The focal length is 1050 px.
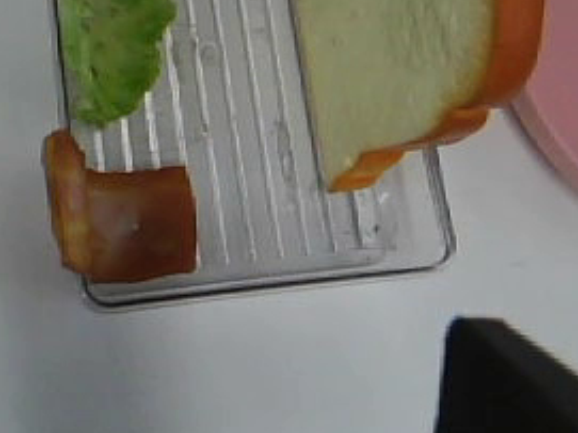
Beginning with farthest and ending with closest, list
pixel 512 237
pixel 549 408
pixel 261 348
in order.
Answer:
1. pixel 512 237
2. pixel 261 348
3. pixel 549 408

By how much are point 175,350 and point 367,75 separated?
125mm

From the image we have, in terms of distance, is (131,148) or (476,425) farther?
(131,148)

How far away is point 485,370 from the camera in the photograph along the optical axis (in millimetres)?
111

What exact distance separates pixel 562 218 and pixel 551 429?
366mm

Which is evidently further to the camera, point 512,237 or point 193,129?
point 512,237

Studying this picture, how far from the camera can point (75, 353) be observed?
0.388m

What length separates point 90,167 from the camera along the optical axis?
0.402 m

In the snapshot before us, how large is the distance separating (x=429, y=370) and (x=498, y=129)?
0.342 ft

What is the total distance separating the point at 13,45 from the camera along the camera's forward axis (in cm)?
40.0

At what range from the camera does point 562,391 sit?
0.105m

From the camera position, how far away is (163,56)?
0.417m

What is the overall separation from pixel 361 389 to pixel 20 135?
0.163 meters

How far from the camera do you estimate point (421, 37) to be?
0.343 m

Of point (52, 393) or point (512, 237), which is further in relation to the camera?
point (512, 237)

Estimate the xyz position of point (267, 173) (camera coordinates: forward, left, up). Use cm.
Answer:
(42.1, 0.8, 1.7)

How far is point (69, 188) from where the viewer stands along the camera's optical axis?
0.317 meters

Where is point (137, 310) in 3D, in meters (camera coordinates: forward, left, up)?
(0.398, 0.057, -0.036)

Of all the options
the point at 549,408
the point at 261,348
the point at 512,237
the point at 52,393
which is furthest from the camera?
the point at 512,237

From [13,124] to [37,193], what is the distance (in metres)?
0.028

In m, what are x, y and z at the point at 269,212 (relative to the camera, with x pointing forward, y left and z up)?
(0.418, 0.008, 0.002)

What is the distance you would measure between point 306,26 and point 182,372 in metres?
0.144

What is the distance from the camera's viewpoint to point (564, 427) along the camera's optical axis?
0.321 ft
